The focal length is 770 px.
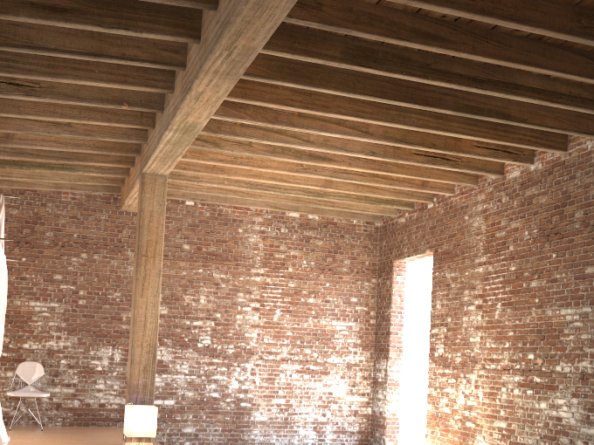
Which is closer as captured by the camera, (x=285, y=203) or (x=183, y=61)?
(x=183, y=61)

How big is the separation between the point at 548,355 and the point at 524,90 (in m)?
2.94

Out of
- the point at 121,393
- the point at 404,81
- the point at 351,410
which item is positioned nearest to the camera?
the point at 404,81

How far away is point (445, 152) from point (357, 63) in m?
2.52

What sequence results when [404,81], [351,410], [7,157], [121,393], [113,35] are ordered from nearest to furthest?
[113,35] < [404,81] < [7,157] < [121,393] < [351,410]

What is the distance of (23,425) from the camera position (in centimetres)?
1049

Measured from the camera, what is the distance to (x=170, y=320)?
11351 millimetres

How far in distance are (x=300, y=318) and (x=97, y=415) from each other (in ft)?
11.1

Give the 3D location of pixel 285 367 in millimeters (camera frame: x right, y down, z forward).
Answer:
(-179, 2249, 11786)

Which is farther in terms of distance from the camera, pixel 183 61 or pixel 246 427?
pixel 246 427

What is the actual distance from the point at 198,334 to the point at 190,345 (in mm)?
207

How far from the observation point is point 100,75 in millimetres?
6791

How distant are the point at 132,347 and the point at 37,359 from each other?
2.81 metres

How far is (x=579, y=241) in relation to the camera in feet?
25.7

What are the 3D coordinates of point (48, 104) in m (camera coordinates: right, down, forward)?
(-2.42, -1.13, 7.77)

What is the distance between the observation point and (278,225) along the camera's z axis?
12.1 m

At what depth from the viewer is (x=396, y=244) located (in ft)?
39.3

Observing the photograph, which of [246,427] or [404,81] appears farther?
[246,427]

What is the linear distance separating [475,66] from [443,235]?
14.0 ft

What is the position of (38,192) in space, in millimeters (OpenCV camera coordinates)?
(-3629, -407, 11069)

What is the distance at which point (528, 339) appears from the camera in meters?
8.42

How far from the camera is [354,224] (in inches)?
493

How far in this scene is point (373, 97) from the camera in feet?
22.7
